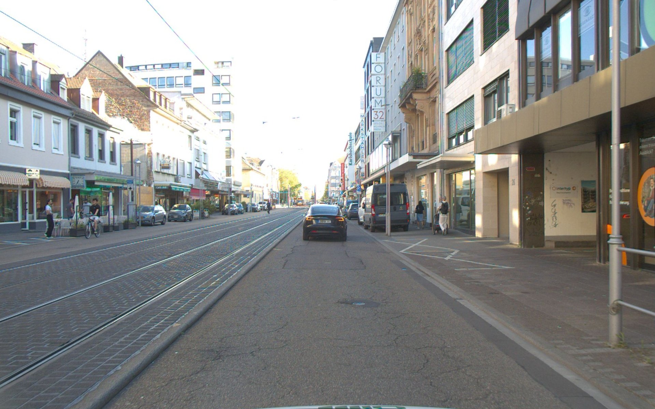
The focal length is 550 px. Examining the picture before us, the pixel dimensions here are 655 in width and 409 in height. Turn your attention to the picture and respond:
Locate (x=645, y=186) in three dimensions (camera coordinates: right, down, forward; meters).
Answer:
(6.50, -0.28, 11.47)

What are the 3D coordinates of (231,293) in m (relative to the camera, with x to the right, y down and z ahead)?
(-1.72, 1.48, 9.31)

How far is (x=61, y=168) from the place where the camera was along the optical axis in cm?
3496

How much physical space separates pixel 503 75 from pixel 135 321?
17560 mm

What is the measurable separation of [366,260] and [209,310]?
7.33m

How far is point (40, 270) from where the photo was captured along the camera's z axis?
1176 cm

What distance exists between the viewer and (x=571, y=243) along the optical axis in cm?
1779

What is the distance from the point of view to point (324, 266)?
42.8 feet

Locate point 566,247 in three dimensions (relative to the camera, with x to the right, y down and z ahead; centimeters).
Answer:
(710, 135, 1675)

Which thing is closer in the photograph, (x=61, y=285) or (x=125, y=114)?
(x=61, y=285)

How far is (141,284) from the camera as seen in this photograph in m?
9.63

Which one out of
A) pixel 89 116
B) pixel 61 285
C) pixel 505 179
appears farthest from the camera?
pixel 89 116

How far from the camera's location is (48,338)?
5.93 metres

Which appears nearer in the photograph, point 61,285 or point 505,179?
point 61,285

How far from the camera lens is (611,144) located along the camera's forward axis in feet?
42.4

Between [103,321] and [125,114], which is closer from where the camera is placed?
[103,321]

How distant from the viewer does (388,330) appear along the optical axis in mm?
6617

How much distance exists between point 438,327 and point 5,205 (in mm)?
32240

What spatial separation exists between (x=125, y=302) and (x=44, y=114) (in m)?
29.3

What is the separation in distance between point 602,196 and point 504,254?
314 cm

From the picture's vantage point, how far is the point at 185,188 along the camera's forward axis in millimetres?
59565

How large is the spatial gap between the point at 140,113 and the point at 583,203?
45635mm

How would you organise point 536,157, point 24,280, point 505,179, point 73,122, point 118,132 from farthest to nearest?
1. point 118,132
2. point 73,122
3. point 505,179
4. point 536,157
5. point 24,280
